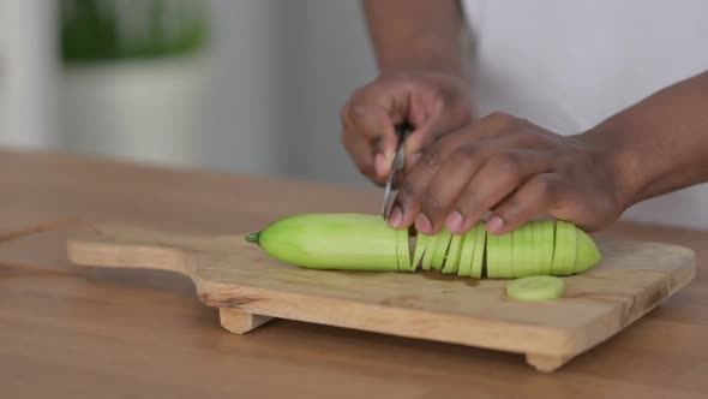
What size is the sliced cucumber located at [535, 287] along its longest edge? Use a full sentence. End to end, the sliced cucumber located at [535, 287] spans about 3.5 cm.
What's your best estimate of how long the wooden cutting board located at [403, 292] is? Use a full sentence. The estimated length of the wooden cutting board located at [403, 292] is 38.6 cm.
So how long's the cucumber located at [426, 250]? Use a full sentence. The real-world length of the cucumber located at [426, 250] comes to approximately 22.8 cm.
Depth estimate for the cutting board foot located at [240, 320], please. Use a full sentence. The cutting board foot located at [240, 320] has a depth from the camera of 119.2 cm.
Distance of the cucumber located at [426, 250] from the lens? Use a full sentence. The camera is separated from the cucumber located at [426, 250] by 121.7 cm.
